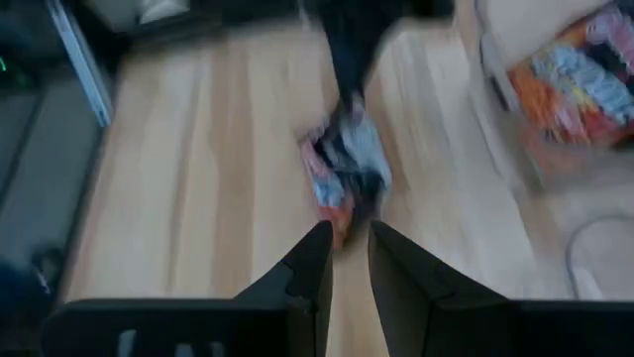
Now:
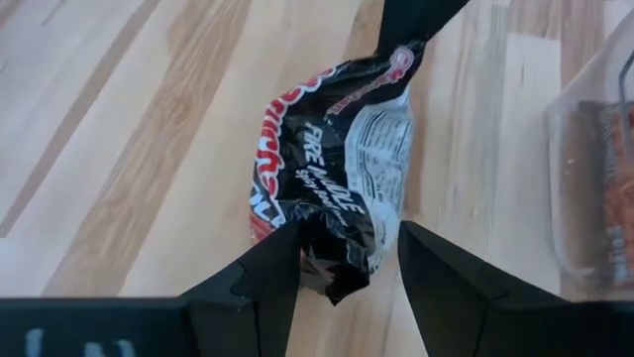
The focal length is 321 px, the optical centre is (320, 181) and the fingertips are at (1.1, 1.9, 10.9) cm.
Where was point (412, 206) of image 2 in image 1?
[396, 170]
